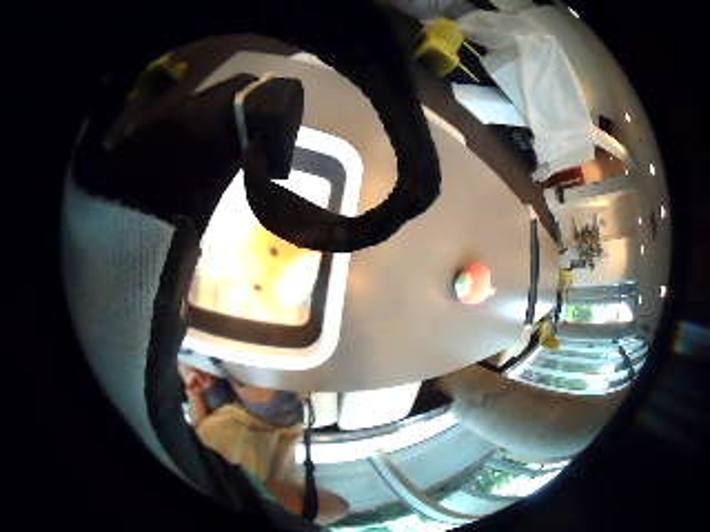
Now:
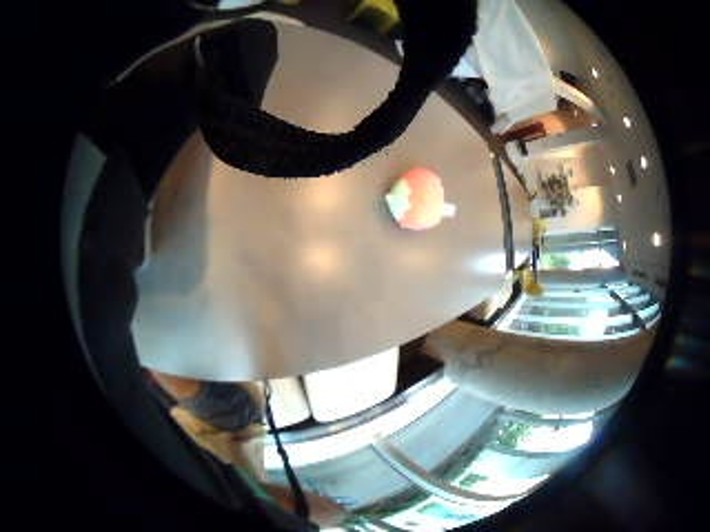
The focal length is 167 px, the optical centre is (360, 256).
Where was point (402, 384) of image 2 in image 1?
[414, 411]
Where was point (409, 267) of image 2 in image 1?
[452, 328]
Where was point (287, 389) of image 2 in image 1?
[326, 401]
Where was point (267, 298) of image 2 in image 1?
[374, 345]
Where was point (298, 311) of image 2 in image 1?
[388, 353]
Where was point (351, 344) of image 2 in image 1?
[409, 375]
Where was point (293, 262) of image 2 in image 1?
[393, 325]
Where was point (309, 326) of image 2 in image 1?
[391, 362]
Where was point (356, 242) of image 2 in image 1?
[427, 313]
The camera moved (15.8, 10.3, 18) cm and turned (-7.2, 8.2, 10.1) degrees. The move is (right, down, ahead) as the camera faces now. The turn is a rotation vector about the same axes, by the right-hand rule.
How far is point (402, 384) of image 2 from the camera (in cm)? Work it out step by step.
Match in image 1: (414, 411)
Lens distortion: too large to triangulate
Depth by eye ≈ 91.8 cm
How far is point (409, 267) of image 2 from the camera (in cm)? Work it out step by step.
Match in image 1: (452, 328)
Lens distortion: too large to triangulate
Depth by eye ≈ 38.3 cm
